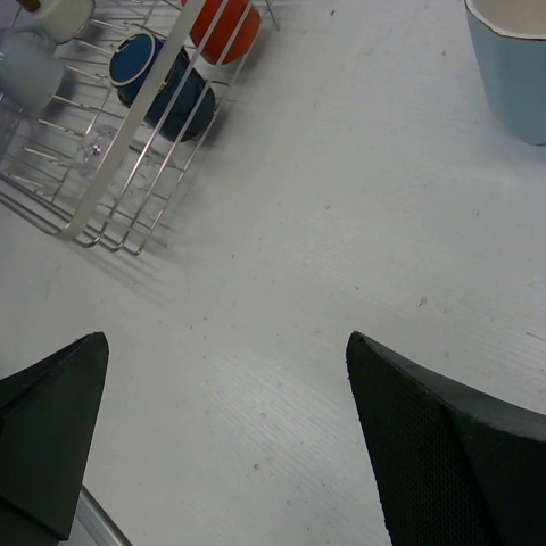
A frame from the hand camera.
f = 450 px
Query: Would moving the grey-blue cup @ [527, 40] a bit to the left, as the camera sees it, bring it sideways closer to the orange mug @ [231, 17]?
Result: yes
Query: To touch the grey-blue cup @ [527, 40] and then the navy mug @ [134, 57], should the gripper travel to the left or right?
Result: left
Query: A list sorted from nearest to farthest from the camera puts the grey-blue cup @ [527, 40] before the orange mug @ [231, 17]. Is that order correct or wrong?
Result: correct
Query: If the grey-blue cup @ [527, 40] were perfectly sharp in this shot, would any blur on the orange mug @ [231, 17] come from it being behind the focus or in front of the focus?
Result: behind the focus
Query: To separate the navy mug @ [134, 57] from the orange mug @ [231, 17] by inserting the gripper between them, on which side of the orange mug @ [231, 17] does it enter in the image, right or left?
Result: left
